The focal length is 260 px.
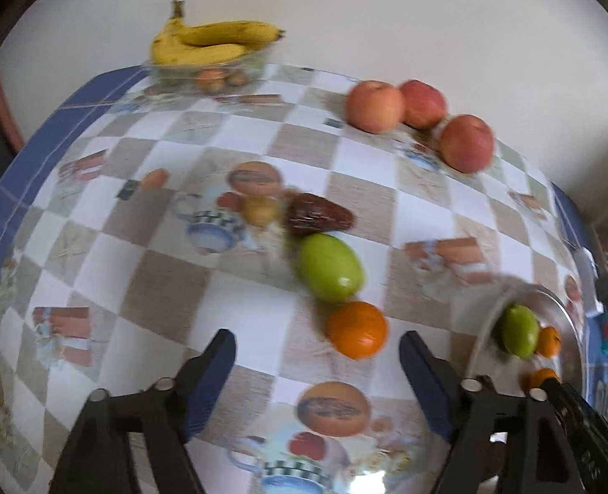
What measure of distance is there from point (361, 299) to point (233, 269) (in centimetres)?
9.9

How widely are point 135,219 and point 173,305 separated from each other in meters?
0.095

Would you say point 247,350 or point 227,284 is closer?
point 247,350

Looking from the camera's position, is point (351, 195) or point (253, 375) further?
point (351, 195)

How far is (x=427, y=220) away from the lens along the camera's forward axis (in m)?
0.222

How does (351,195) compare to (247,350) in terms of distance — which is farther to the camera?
(351,195)

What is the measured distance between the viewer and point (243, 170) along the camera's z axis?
229 mm

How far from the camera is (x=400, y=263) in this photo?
203mm

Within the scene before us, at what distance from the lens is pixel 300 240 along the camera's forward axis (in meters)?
0.204

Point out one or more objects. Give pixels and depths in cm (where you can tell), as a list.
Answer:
- orange (357, 329): 14.6 cm
- tablecloth (152, 270): 17.8 cm
- date (318, 215): 18.4 cm
- bananas (215, 41)
- green fruit (329, 268): 16.1 cm

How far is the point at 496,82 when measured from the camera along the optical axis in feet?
0.865

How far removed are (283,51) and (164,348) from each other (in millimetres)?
445

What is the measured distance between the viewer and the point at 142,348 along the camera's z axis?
0.488 feet

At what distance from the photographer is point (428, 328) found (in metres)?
0.180

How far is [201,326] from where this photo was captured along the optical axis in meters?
0.164

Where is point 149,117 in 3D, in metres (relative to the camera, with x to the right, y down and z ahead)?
(-0.207, -0.176, 0.265)

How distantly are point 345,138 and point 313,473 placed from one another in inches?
12.27

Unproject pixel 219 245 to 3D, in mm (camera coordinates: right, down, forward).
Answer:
(-67, -2, 195)
